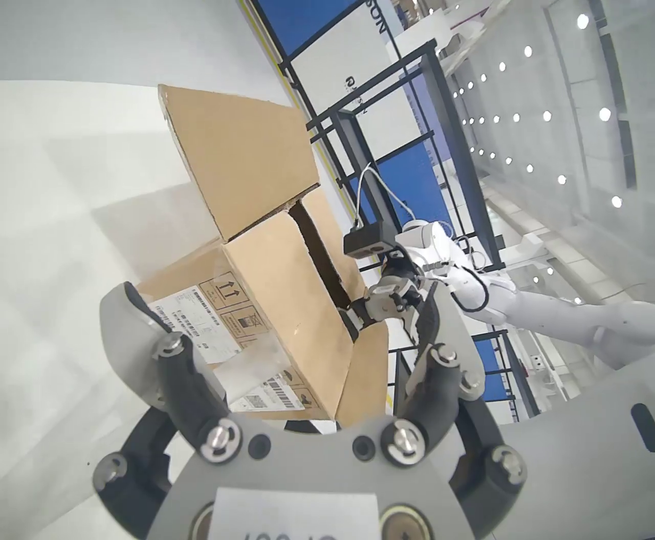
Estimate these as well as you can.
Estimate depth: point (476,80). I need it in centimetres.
470.4
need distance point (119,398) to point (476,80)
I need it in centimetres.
702.2
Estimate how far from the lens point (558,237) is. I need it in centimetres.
449.4
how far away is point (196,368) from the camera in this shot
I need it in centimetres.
7.8
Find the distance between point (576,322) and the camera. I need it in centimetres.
44.0
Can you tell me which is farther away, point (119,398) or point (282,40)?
point (282,40)
